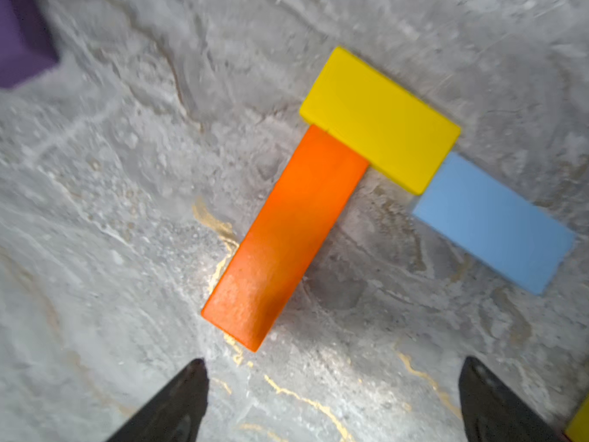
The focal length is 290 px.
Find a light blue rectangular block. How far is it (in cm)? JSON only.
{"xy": [493, 222], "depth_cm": 11.7}
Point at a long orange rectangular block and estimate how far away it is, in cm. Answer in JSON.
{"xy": [290, 235], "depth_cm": 12.1}
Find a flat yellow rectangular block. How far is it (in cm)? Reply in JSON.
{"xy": [379, 118], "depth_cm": 11.8}
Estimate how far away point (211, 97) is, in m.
0.135
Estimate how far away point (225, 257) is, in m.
0.136
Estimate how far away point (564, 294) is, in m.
0.132
